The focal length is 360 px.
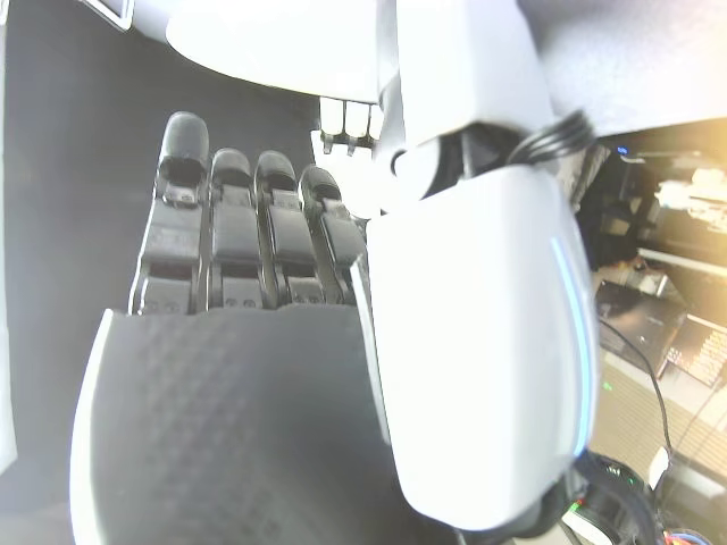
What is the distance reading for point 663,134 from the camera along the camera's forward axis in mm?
655

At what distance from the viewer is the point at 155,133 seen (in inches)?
25.57

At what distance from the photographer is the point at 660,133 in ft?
2.166
